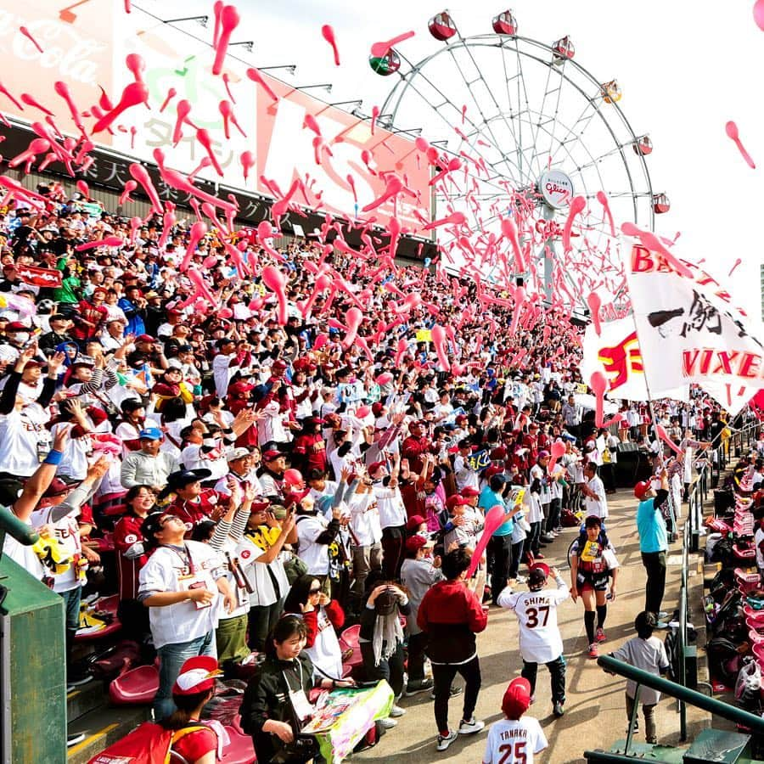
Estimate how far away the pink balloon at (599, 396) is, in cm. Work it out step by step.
Edge pixels: (597, 371), (597, 428)
Physical size: about 37.4 cm
Size in pixels = 428 - 371 = 57 px
Focal length: about 820 px
Depth = focal length * physical size / size in pixels = 820 * 37.4 / 57 = 538.0 cm
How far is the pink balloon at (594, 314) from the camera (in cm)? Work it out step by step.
Edge pixels: (592, 292), (598, 335)
Physical size: about 33.7 cm
Size in pixels = sqrt((598 - 592)^2 + (335 - 292)^2) = 43 px
Depth = focal length * physical size / size in pixels = 820 * 33.7 / 43 = 642.7 cm
